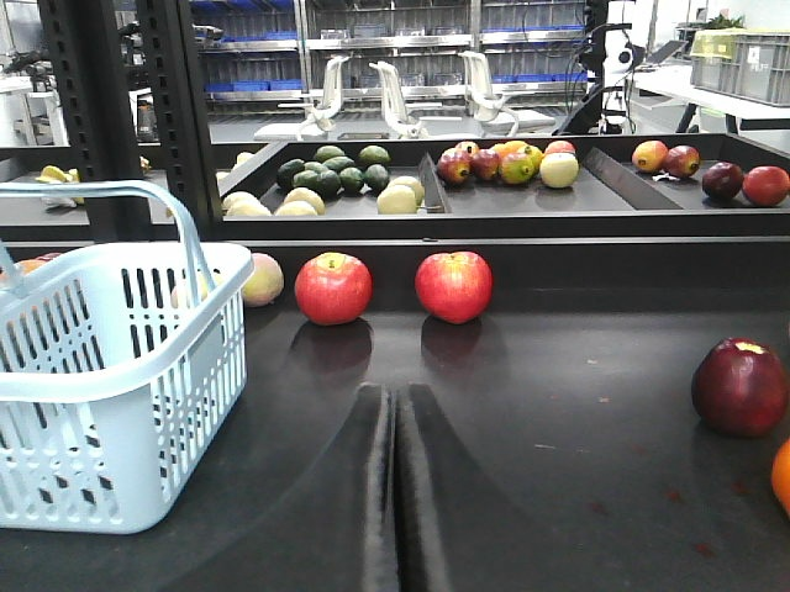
Is the basket seen at (121, 376) on the left or right of the gripper as seen in the photo? left
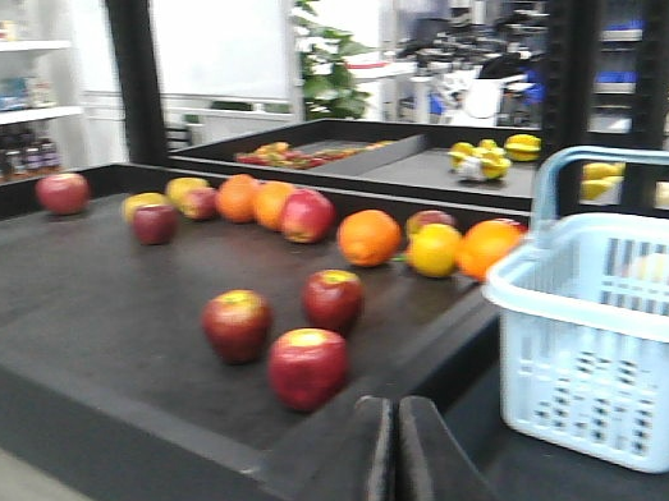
Is the basket seen at (636, 380) on the left or right of the gripper as seen in the photo? right
